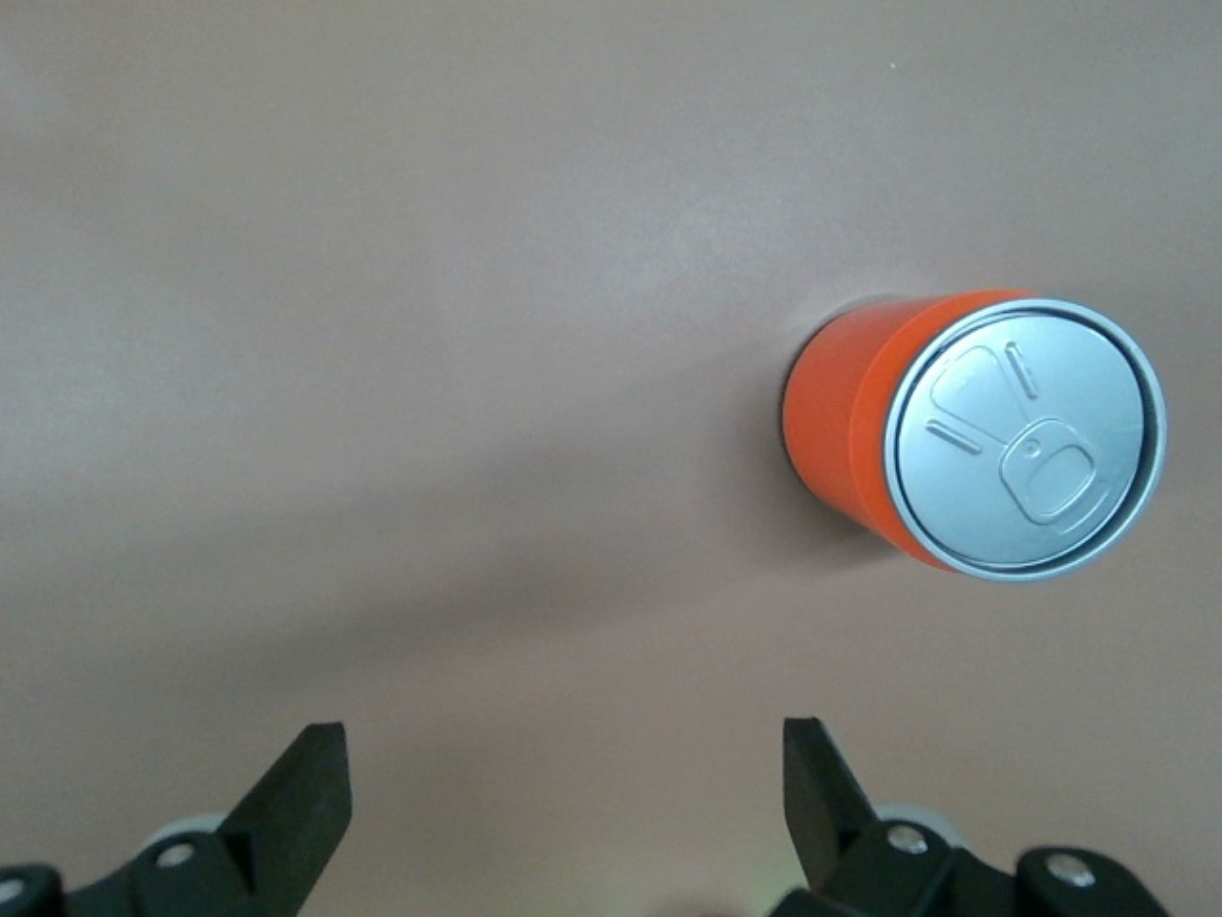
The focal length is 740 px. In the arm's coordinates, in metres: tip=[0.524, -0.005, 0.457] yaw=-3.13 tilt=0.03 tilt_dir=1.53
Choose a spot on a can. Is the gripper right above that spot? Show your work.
Can: pixel (984, 459)
Spot straight below the gripper: (598, 450)
Offset right in the image ≈ 0.228 m
Offset up in the image ≈ 0.017 m
Image right, in the arm's axes = (cos(yaw), sin(yaw)) = (cos(-3.13), sin(-3.13)) = (-1.000, -0.012)
Image up, in the arm's axes = (-sin(yaw), cos(yaw)) = (0.012, -1.000)
Move = offset right × image right + offset up × image up = 0.228 × (-1.000, -0.012) + 0.017 × (0.012, -1.000) = (-0.228, -0.020) m
Target = tip + move = (0.524, -0.005) + (-0.228, -0.020) = (0.296, -0.025) m
Length of the move = √((-0.228)² + (-0.020)²) = 0.229 m
Lined up (within 0.02 m)? 0.229 ≥ 0.02, so no
